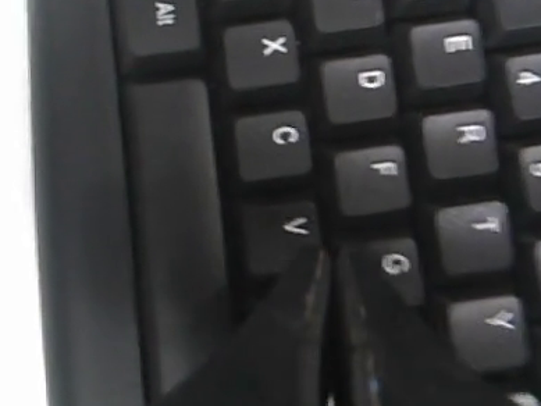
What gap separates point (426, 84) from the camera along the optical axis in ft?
0.446

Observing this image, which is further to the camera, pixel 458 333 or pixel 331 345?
pixel 458 333

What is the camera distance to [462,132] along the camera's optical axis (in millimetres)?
136

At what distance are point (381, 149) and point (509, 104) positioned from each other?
2.8 cm

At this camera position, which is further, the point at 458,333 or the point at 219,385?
the point at 458,333

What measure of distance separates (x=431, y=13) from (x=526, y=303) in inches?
2.46

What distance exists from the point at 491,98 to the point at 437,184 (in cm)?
2.2

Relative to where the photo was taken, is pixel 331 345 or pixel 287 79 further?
pixel 287 79

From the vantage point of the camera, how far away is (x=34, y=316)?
15.7 centimetres

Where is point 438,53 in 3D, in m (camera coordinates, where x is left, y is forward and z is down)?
(-0.034, 0.136, -0.031)

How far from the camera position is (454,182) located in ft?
0.446

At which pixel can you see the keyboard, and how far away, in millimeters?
(367,85), 137 millimeters

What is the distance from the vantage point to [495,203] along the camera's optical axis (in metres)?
0.134

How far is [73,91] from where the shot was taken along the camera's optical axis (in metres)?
0.142

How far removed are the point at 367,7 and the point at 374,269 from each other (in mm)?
60

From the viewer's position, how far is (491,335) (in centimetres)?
13.4

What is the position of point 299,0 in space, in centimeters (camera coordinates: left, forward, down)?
(-0.6, 13.9, -4.2)

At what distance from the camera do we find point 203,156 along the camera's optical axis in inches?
5.43
